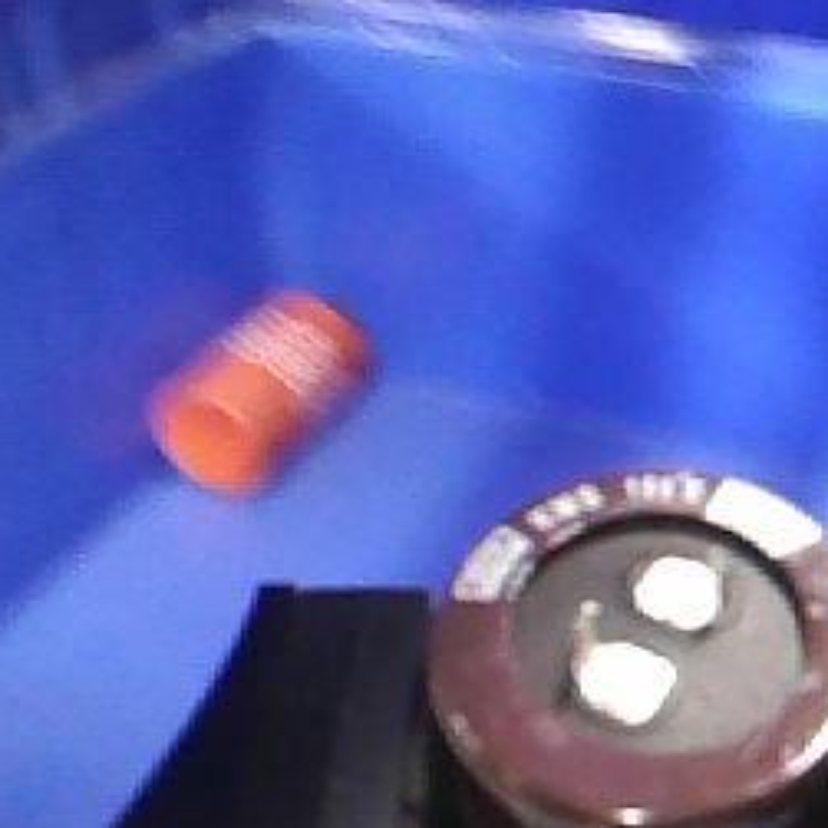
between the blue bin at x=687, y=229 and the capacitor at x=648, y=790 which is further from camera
The blue bin.
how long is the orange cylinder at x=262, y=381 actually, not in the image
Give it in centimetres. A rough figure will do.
9 centimetres.
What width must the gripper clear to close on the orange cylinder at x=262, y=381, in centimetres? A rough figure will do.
5 centimetres.
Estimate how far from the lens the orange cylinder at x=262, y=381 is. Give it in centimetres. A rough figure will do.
63 centimetres.
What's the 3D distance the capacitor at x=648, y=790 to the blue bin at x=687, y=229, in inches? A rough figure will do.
21 inches.
